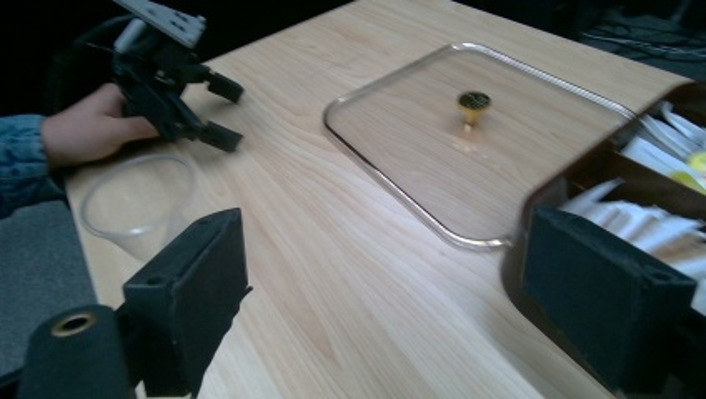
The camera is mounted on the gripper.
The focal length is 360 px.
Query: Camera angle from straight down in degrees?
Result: 41 degrees
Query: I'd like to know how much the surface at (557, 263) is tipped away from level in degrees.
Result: 80 degrees
